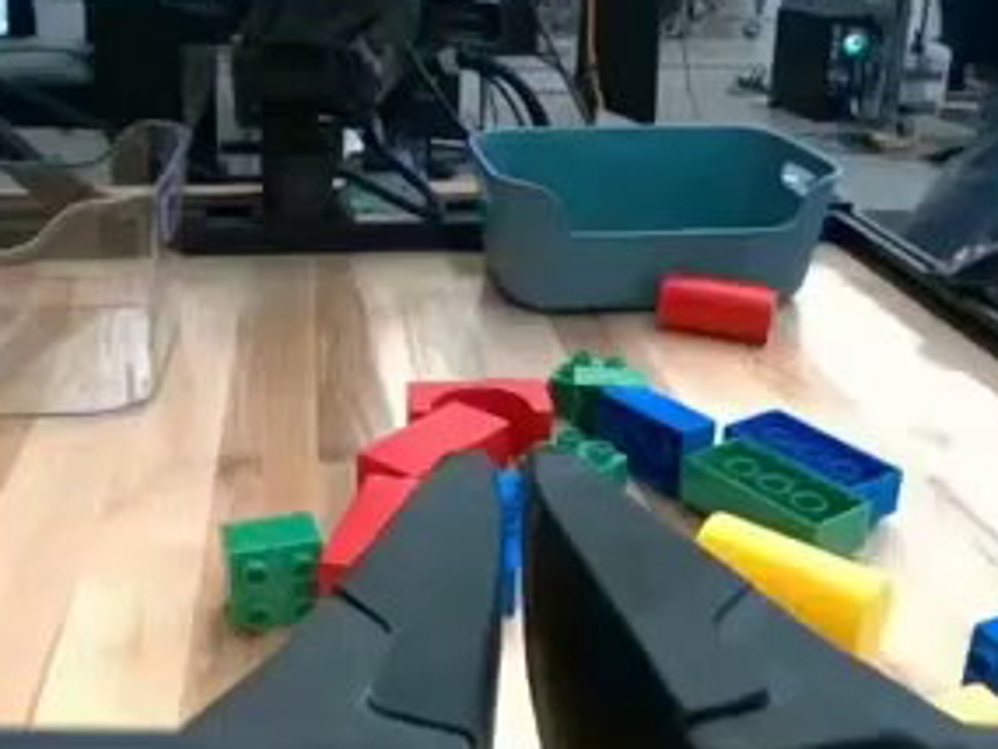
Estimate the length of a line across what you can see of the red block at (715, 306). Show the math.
Actual span: about 6.1 cm
Edges: (659, 295), (772, 318)
Apparent span = sqrt((772 - 659)^2 + (318 - 295)^2) = 115 px
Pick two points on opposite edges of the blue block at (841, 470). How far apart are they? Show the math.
Actual span: about 6.7 cm
Edges: (748, 418), (898, 502)
Apparent span = sqrt((898 - 748)^2 + (502 - 418)^2) = 172 px
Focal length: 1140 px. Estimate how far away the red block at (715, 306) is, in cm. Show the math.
Depth = focal length * actual span / apparent span = 1140 * 6.1 / 115 = 60.5 cm
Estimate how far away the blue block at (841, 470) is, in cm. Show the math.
Depth = focal length * actual span / apparent span = 1140 * 6.7 / 172 = 44.4 cm
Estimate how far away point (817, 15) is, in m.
5.318
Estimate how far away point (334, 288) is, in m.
0.697
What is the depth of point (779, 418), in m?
0.481
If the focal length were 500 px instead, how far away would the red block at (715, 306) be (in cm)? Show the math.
Depth = focal length * actual span / apparent span = 500 * 6.1 / 115 = 26.5 cm
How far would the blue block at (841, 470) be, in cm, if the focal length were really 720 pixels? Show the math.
Depth = focal length * actual span / apparent span = 720 * 6.7 / 172 = 28.0 cm
